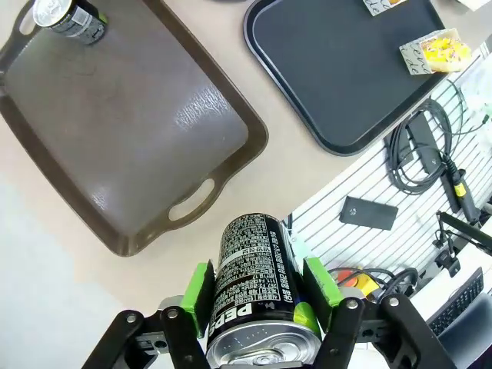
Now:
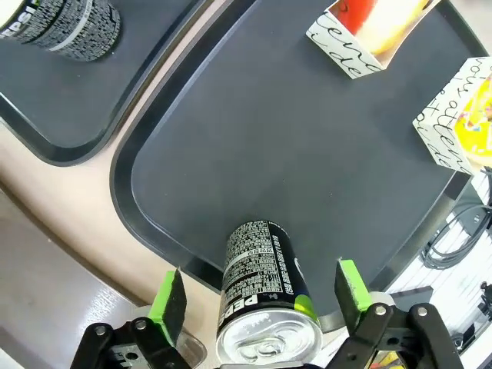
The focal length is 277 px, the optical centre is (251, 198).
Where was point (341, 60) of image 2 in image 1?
[370, 4]
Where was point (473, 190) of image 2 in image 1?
[432, 137]
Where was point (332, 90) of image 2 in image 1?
[363, 17]
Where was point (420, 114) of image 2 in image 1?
[404, 45]
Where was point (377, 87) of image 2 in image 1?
[383, 24]
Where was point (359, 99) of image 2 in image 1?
[374, 26]
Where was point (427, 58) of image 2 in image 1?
[411, 21]
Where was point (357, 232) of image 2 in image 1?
[365, 92]
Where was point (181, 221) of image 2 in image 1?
[275, 50]
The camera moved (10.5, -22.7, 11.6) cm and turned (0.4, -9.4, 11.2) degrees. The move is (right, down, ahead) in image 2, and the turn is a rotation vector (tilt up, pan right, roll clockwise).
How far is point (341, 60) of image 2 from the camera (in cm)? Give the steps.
Match in image 1: (370, 4)
Lens distortion: too large to triangulate
Depth by eye ≈ 18.0 cm
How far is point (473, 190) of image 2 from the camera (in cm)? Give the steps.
Match in image 1: (432, 137)
Lens distortion: too large to triangulate
Depth by eye ≈ 38.4 cm
